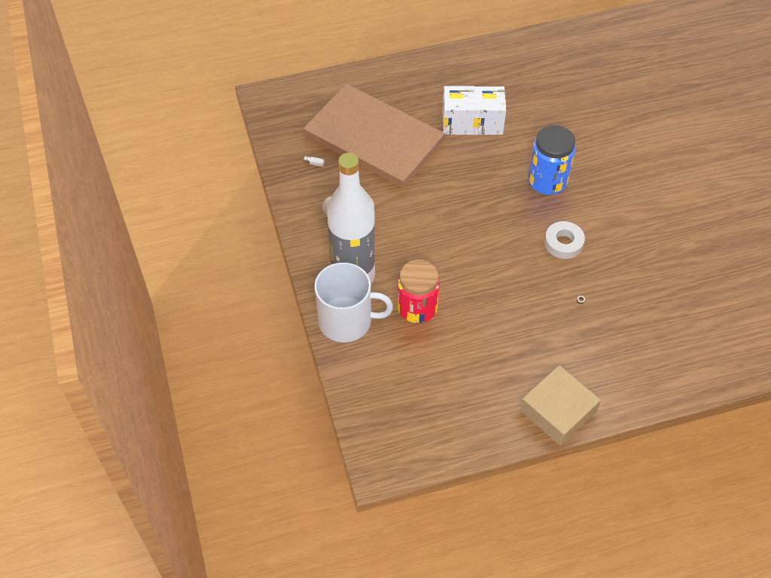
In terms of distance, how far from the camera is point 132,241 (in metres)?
2.740

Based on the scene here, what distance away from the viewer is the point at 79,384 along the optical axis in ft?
3.624

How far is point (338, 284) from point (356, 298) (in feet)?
0.154

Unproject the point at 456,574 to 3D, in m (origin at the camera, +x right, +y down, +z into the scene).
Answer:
(0.151, 0.607, 2.258)

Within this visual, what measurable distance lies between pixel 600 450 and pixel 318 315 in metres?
0.946

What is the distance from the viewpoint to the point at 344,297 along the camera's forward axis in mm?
1818

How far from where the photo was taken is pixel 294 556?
89.73 inches

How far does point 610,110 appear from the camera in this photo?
6.769 ft

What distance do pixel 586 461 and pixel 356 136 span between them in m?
0.938

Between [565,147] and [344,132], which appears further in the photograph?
[344,132]

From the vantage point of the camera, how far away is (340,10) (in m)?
3.218

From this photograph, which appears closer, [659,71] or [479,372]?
[479,372]

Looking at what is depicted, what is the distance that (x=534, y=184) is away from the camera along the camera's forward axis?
193.7 centimetres

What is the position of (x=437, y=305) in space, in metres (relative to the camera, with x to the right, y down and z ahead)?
(0.088, 0.027, 1.792)

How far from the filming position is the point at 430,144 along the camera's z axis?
198.6 cm

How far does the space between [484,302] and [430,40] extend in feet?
5.027

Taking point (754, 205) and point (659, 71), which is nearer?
point (754, 205)
